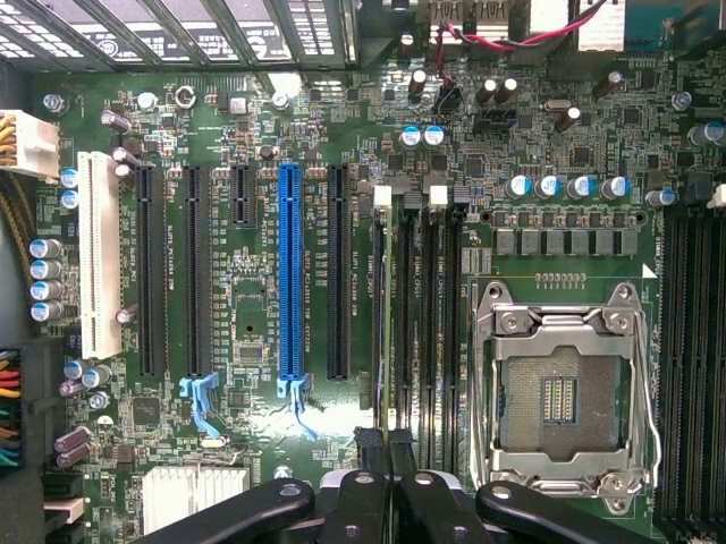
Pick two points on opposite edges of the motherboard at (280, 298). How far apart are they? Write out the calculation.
Real size ≈ 26.5 cm
Opposite edges: (60, 299), (660, 297)
Apparent size = sqrt((660 - 60)^2 + (299 - 297)^2) = 600 px
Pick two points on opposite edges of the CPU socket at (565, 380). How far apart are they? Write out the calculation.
Real size ≈ 8.3 cm
Opposite edges: (564, 496), (567, 305)
Apparent size = sqrt((567 - 564)^2 + (496 - 305)^2) = 191 px
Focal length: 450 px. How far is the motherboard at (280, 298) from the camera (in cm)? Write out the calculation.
Distance = focal length * real size / apparent size = 450 * 26.5 / 600 = 19.9 cm
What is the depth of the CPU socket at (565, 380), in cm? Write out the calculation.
Distance = focal length * real size / apparent size = 450 * 8.3 / 191 = 19.6 cm
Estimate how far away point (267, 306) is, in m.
0.20
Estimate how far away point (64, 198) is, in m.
0.19
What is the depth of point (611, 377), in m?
0.19
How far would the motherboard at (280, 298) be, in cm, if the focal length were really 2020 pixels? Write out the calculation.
Distance = focal length * real size / apparent size = 2020 * 26.5 / 600 = 89.2 cm
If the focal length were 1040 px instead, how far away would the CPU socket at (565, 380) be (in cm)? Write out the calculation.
Distance = focal length * real size / apparent size = 1040 * 8.3 / 191 = 45.2 cm
